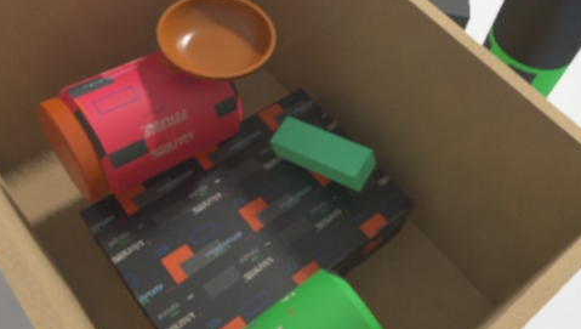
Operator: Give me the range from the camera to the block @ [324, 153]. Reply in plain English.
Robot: In camera coordinates, the block @ [324, 153] has a depth of 44.8 cm.
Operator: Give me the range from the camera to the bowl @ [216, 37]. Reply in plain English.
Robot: In camera coordinates, the bowl @ [216, 37] has a depth of 44.2 cm.
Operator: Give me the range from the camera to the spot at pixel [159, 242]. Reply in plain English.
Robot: In camera coordinates, the spot at pixel [159, 242] has a depth of 43.8 cm.
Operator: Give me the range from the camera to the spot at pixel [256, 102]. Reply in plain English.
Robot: In camera coordinates, the spot at pixel [256, 102] has a depth of 59.6 cm.
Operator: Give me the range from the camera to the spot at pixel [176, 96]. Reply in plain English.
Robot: In camera coordinates, the spot at pixel [176, 96] has a depth of 41.7 cm.
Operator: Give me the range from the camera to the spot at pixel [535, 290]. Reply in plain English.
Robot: In camera coordinates, the spot at pixel [535, 290] has a depth of 26.7 cm.
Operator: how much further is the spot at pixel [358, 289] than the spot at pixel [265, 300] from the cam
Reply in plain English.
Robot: Along the viewing axis, the spot at pixel [358, 289] lies beyond the spot at pixel [265, 300] by 7.1 cm.
